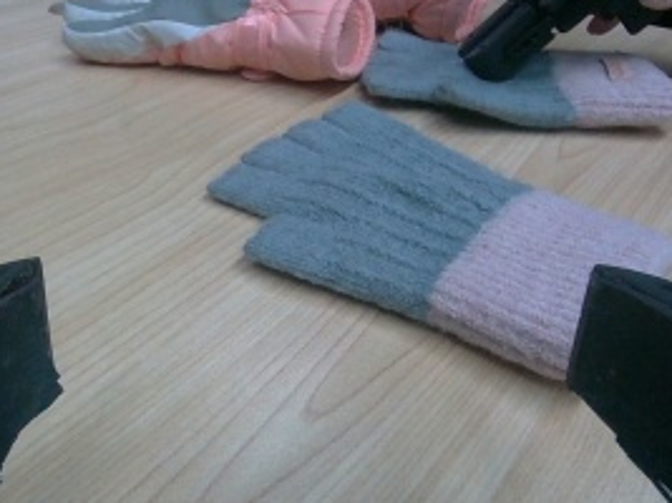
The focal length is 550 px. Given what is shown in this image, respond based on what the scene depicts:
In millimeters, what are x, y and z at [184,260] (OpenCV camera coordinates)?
(-55, 3, 193)

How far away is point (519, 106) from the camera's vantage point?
28.5 cm

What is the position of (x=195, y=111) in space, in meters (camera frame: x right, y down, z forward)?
(-0.076, -0.075, 0.287)

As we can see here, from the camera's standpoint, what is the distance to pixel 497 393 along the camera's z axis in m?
0.16

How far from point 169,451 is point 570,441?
0.10m

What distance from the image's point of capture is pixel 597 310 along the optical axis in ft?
0.30

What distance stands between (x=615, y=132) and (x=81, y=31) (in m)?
0.31

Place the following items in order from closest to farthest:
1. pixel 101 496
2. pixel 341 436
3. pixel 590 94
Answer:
1. pixel 101 496
2. pixel 341 436
3. pixel 590 94

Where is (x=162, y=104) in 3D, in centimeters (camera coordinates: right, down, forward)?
(-9.6, -8.1, 29.3)

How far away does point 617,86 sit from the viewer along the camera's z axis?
0.972 feet

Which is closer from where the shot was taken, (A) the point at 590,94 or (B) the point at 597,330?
(B) the point at 597,330

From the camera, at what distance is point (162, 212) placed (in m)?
0.21

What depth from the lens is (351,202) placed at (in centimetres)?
21.0

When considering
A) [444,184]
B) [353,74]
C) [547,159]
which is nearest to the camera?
[444,184]

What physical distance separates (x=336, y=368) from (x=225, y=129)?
15.8cm

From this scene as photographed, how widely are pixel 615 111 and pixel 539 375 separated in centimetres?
17.6

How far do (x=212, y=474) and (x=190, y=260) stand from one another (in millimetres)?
84

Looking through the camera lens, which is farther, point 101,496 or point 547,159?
point 547,159

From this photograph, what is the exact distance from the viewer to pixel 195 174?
238mm

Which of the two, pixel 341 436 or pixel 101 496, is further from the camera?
pixel 341 436

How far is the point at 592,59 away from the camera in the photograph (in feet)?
1.05

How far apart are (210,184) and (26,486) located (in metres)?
0.14

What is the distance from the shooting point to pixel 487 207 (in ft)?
0.68
